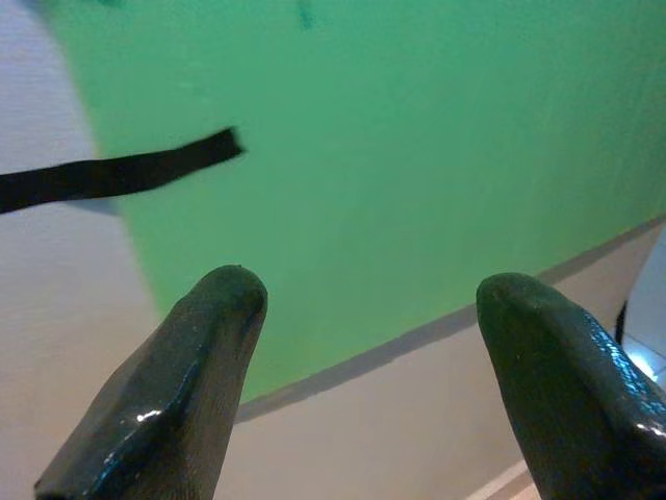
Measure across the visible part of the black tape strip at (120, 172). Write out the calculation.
Physical size ≈ 1.5 cm
Edges: (117, 157), (125, 195)
Apparent size = √((125 - 117)² + (195 - 157)²) = 39 px
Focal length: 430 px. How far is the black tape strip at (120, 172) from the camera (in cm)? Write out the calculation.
Depth = focal length · physical size / apparent size = 430 · 1.5 / 39 = 16.5 cm
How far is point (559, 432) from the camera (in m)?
0.068
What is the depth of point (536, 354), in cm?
7.5
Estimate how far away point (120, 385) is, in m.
0.061
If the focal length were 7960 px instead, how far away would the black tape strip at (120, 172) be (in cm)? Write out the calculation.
Depth = focal length · physical size / apparent size = 7960 · 1.5 / 39 = 306.2 cm
